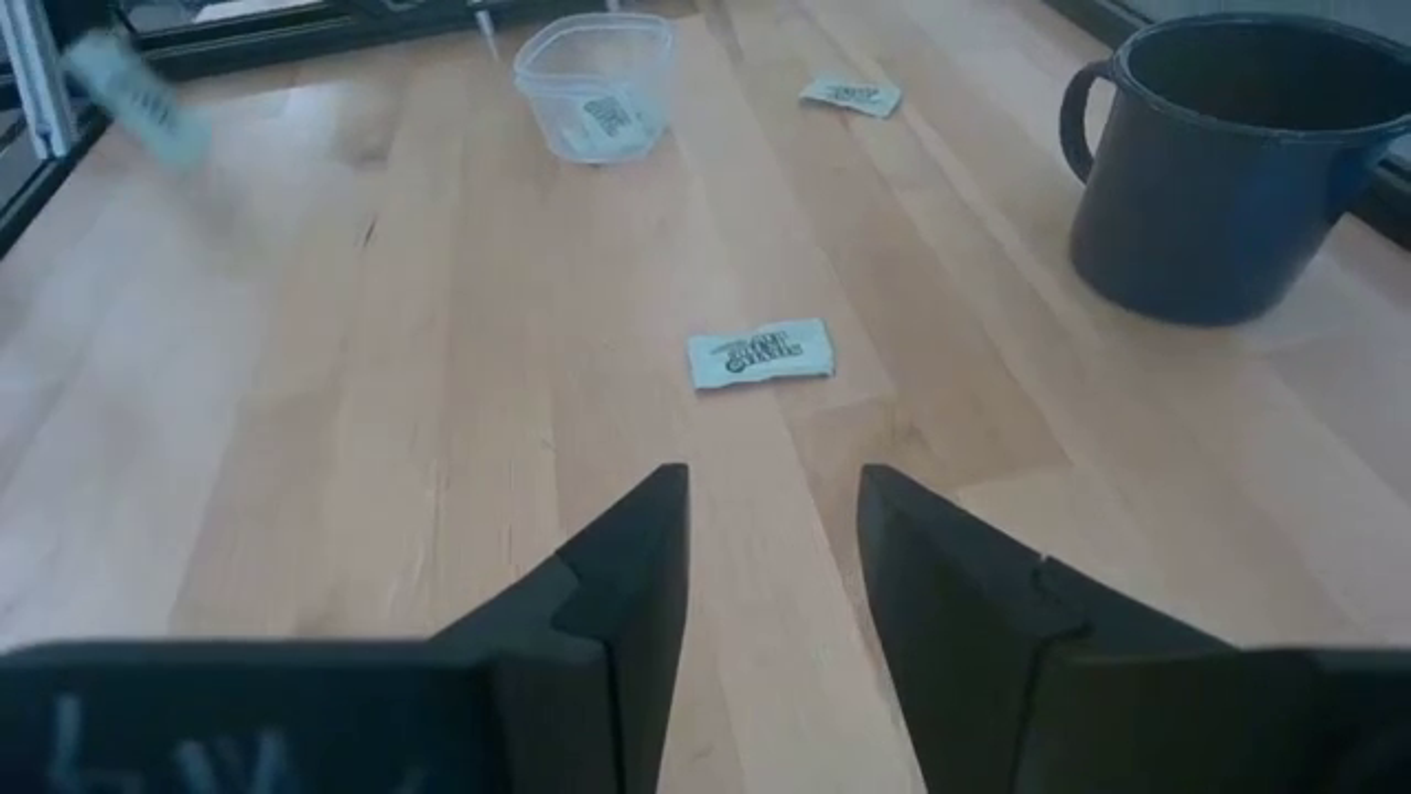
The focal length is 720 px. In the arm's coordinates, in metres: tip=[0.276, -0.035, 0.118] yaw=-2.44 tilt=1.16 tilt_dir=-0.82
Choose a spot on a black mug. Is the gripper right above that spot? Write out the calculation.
Black mug: at (1262, 109)
Going straight down, the gripper lands at: (790, 793)
Offset right in the picture ~ 0.225 m
Offset up in the picture ~ 0.241 m
Picture right, in the arm's axes = (cos(yaw), sin(yaw)) = (cos(-2.44), sin(-2.44)) = (-0.764, -0.645)
Picture up, in the arm's axes = (-sin(yaw), cos(yaw)) = (0.645, -0.764)
Move = offset right * picture right + offset up * picture up = 0.225 * (-0.764, -0.645) + 0.241 * (0.645, -0.764) = (-0.016, -0.329) m
Goal = tip + move = (0.276, -0.035) + (-0.016, -0.329) = (0.260, -0.364) m
Distance to move = sqrt((-0.016)**2 + (-0.329)**2) = 0.329 m
Lined up (within 0.02 m)? 0.329 >= 0.02, so no
